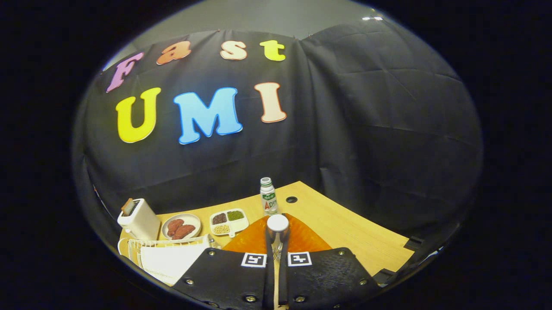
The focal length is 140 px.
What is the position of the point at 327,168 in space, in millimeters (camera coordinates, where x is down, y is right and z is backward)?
(68, 344, -965)

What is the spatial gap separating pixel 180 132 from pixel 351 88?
39.00 inches

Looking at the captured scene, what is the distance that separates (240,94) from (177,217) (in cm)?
82.1

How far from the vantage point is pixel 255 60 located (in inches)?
28.05

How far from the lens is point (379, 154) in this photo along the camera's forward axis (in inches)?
24.82

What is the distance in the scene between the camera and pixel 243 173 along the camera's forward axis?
2.656ft

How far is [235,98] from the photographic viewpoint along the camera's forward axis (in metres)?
0.71

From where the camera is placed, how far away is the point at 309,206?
1.854ft

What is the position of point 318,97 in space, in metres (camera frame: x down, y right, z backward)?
(-0.506, 0.275, -0.862)

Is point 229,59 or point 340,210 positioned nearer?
point 340,210

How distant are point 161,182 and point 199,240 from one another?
0.43 meters

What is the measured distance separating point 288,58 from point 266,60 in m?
0.19

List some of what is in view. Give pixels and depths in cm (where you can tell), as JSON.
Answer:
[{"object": "white wire dish rack", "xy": [138, 249]}, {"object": "divided snack dish", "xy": [228, 221], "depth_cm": 48.2}, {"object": "small white bottle", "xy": [268, 196], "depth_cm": 45.9}, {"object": "orange plate", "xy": [254, 241]}, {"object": "spoon", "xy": [277, 232]}, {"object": "white toaster", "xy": [138, 220]}]

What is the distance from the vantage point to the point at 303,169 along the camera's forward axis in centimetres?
103.1

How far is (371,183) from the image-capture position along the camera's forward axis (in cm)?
70.0

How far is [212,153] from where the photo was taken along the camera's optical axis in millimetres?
699

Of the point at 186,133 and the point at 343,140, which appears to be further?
the point at 343,140

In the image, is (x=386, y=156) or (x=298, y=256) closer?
(x=298, y=256)
